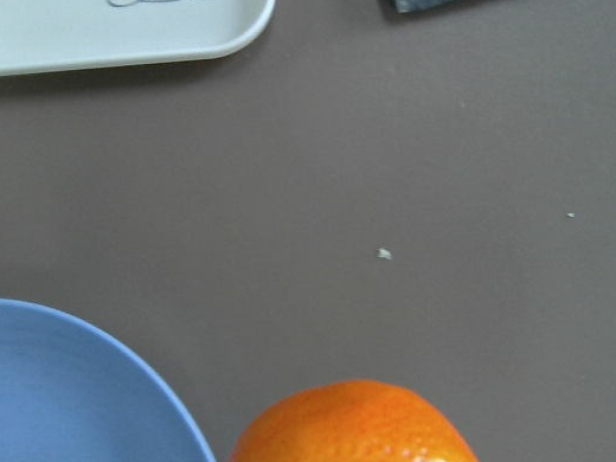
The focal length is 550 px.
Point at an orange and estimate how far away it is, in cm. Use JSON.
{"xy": [348, 438], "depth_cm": 12.2}
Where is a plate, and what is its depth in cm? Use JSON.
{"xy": [40, 408], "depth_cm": 25.2}
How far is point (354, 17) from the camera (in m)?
0.269
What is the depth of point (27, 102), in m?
0.281
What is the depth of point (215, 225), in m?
0.261
